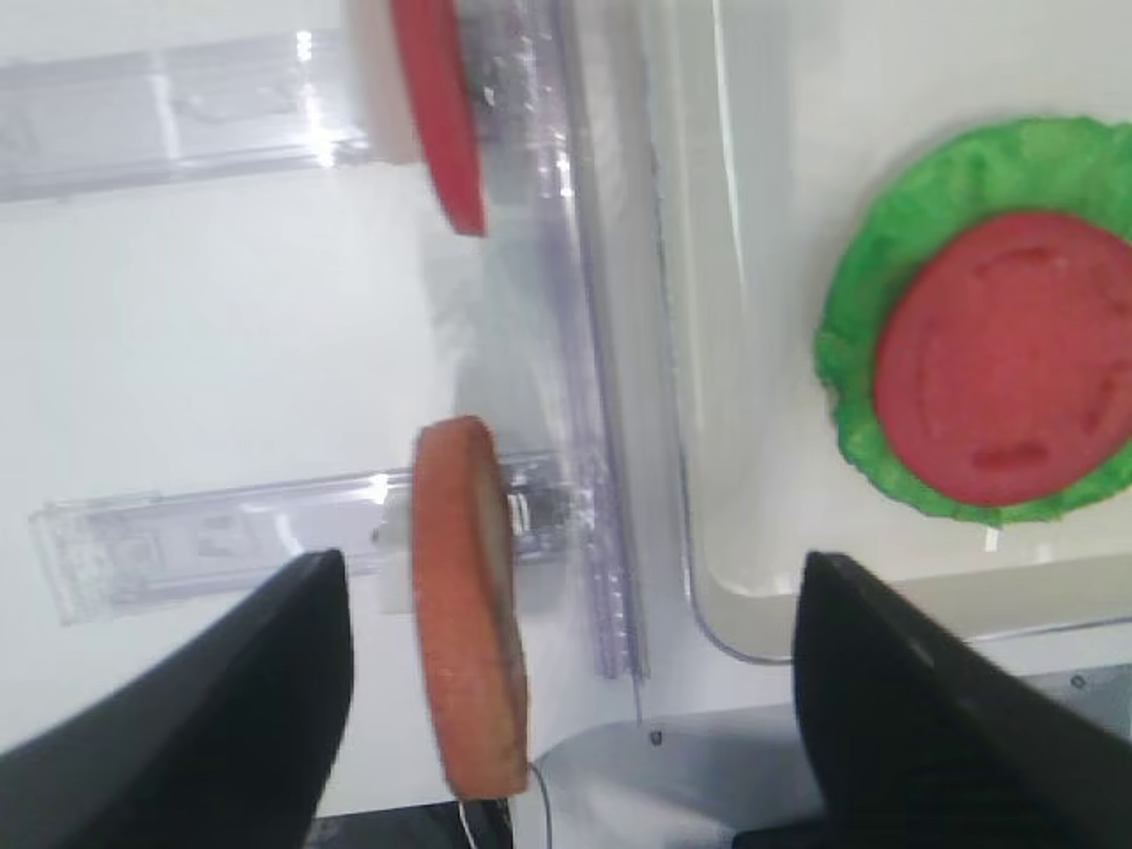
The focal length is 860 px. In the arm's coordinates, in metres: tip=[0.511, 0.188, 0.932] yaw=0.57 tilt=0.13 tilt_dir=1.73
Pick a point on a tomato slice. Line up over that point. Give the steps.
Tomato slice: pixel (1003, 354)
Going straight down, the gripper lands at: (541, 350)
Offset right in the image ≈ 0.129 m
Offset up in the image ≈ 0.004 m
Image right, in the arm's axes = (cos(yaw), sin(yaw)) = (cos(0.57), sin(0.57)) = (0.842, 0.540)
Image up, in the arm's axes = (-sin(yaw), cos(yaw)) = (-0.540, 0.842)
Move = offset right * image right + offset up * image up = 0.129 * (0.842, 0.540) + 0.004 * (-0.540, 0.842) = (0.106, 0.073) m
New position = tip + move = (0.511, 0.188) + (0.106, 0.073) = (0.617, 0.261) m
Distance to move = sqrt(0.106^2 + 0.073^2) = 0.129 m
Lined up to begin with (within 0.02 m)? 0.129 >= 0.02, so no
